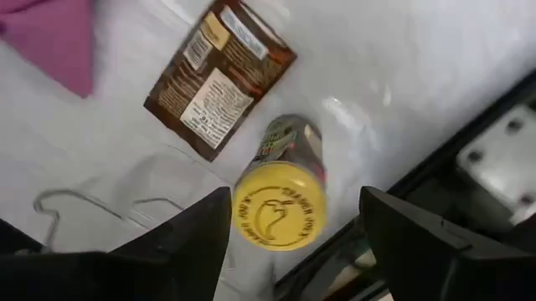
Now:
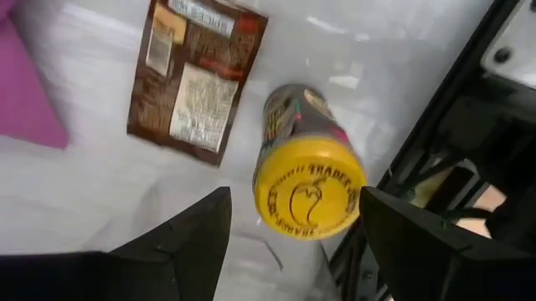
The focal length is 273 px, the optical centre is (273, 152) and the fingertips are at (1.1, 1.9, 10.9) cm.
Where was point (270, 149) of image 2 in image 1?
[259, 163]
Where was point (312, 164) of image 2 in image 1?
[287, 187]
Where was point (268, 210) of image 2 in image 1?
[238, 211]
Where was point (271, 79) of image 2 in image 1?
[283, 105]
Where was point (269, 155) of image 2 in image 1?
[256, 168]
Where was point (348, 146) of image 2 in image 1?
[322, 185]
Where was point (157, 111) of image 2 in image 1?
[177, 96]
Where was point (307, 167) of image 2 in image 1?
[282, 188]
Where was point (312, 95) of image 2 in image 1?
[311, 132]
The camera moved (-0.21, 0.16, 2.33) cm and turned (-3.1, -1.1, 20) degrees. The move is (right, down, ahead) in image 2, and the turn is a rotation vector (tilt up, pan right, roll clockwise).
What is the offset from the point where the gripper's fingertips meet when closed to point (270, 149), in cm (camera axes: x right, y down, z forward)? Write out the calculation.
In image 1: (259, 163)
Lens distortion: small
Without the rotation = (259, 163) rotated by (3.1, 1.1, -20) degrees = (266, 152)
Disparity in x = 266 - 270 = -4 px, too small to triangulate
Depth by eye ≈ 11.8 cm
Right of the camera = (x - centre x) * depth / focal length = (270 - 273) * 11.8 / 273 = -0.1 cm
Down from the camera = (y - centre y) * depth / focal length = (149 - 152) * 11.8 / 273 = -0.1 cm
From the fingertips = (right, down, depth) - fingertips = (-0.1, -0.1, 11.8) - (1.1, 1.9, 10.9) = (-1.2, -2.0, 0.9) cm
Between the fingers? no
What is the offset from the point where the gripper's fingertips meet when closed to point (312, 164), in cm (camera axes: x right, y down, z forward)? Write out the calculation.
In image 1: (287, 187)
Lens distortion: small
Without the rotation = (287, 187) rotated by (3.1, 1.1, -20) degrees = (301, 165)
Disparity in x = 301 - 312 = -11 px
Pixels from centre = 301 - 273 = 28 px
Depth = (focal length * move right - pixels from centre * move ahead) / disparity = (273 * (-0.21) - 28 * 2.33) / (-11) = (-57.33 - 65.24) / (-11) = -122.57 / (-11) = 11.1 cm
Right of the camera = (x - centre x) * depth / focal length = (312 - 273) * 11.1 / 273 = 1.6 cm
Down from the camera = (y - centre y) * depth / focal length = (164 - 152) * 11.1 / 273 = 0.5 cm
From the fingertips = (right, down, depth) - fingertips = (1.6, 0.5, 11.1) - (1.1, 1.9, 10.9) = (0.5, -1.4, 0.2) cm
Between the fingers? maybe
